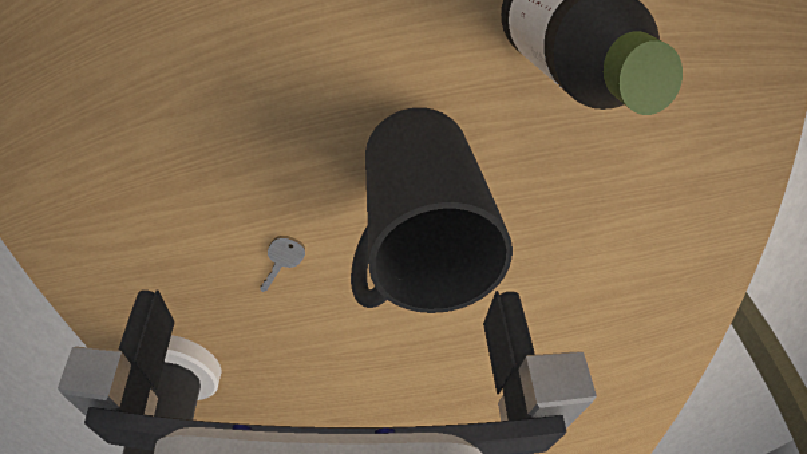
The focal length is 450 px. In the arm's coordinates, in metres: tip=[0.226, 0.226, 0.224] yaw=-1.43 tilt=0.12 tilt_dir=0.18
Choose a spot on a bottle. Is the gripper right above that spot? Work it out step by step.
Bottle: pixel (592, 42)
Where the gripper would land: (339, 119)
Gap right in the image ≈ 0.101 m
Gap up in the image ≈ 0.078 m
Image right, in the arm's axes = (cos(yaw), sin(yaw)) = (cos(-1.43), sin(-1.43)) = (0.140, -0.990)
Image up, in the arm's axes = (-sin(yaw), cos(yaw)) = (0.990, 0.140)
Move = gap right × image right + gap up × image up = 0.101 × (0.140, -0.990) + 0.078 × (0.990, 0.140) = (0.091, -0.089) m
Goal = tip + move = (0.226, 0.226) + (0.091, -0.089) = (0.317, 0.137) m
Length of the move = √(0.091² + (-0.089)²) = 0.127 m
Lined up (within 0.02 m)? 0.127 ≥ 0.02, so no
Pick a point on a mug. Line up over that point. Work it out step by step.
Mug: pixel (432, 241)
Where the gripper would land: (339, 119)
Gap right in the image ≈ 0.055 m
Gap up in the image ≈ -0.054 m
Image right, in the arm's axes = (cos(yaw), sin(yaw)) = (cos(-1.43), sin(-1.43)) = (0.140, -0.990)
Image up, in the arm's axes = (-sin(yaw), cos(yaw)) = (0.990, 0.140)
Move = gap right × image right + gap up × image up = 0.055 × (0.140, -0.990) + (-0.054) × (0.990, 0.140) = (-0.046, -0.062) m
Goal = tip + move = (0.226, 0.226) + (-0.046, -0.062) = (0.180, 0.164) m
Length of the move = √((-0.046)² + (-0.062)²) = 0.077 m
Lined up already (within 0.02 m)? 0.077 ≥ 0.02, so no
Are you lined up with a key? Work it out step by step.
Key: pixel (283, 256)
Where the gripper would land: (339, 119)
Gap right in the image ≈ -0.043 m
Gap up in the image ≈ -0.106 m
Image right, in the arm's axes = (cos(yaw), sin(yaw)) = (cos(-1.43), sin(-1.43)) = (0.140, -0.990)
Image up, in the arm's axes = (-sin(yaw), cos(yaw)) = (0.990, 0.140)
Move = gap right × image right + gap up × image up = -0.043 × (0.140, -0.990) + (-0.106) × (0.990, 0.140) = (-0.111, 0.028) m
Goal = tip + move = (0.226, 0.226) + (-0.111, 0.028) = (0.115, 0.254) m
Length of the move = √((-0.111)² + 0.028²) = 0.114 m
Lined up (within 0.02 m)? 0.114 ≥ 0.02, so no
